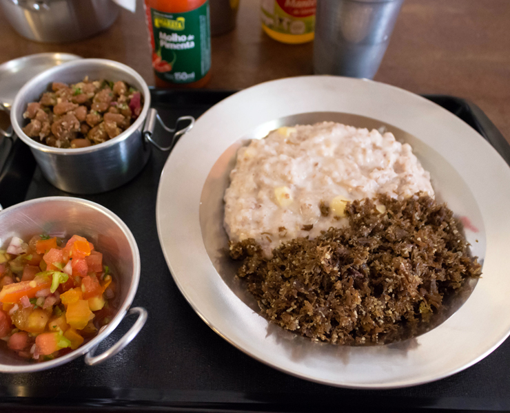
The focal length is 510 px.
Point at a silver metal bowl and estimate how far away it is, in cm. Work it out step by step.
Location: (98, 156)
Opposite edges: (16, 96), (148, 157)
Apparent span = √((148 - 16)² + (157 - 96)²) = 145 px
True span ≈ 12.3 cm
Depth = focal length × true span / apparent span = 510 × 12.3 / 145 = 43.3 cm
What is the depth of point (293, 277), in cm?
36.6
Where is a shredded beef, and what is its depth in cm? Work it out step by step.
Location: (362, 272)
Opposite edges: (254, 295), (467, 250)
Apparent span = √((467 - 254)² + (295 - 250)²) = 218 px
True span ≈ 15.7 cm
Depth = focal length × true span / apparent span = 510 × 15.7 / 218 = 36.7 cm
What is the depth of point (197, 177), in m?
0.422
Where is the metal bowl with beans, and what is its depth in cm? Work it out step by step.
Location: (82, 113)
Opposite edges: (23, 128), (143, 102)
Apparent span = √((143 - 23)² + (128 - 102)²) = 123 px
True span ≈ 10.3 cm
Depth = focal length × true span / apparent span = 510 × 10.3 / 123 = 42.7 cm
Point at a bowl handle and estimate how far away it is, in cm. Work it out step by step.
Location: (121, 341)
Opposite edges: (89, 365), (146, 313)
Apparent span = √((146 - 89)² + (365 - 313)²) = 77 px
True span ≈ 4.7 cm
Depth = focal length × true span / apparent span = 510 × 4.7 / 77 = 31.1 cm
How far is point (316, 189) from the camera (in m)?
0.420
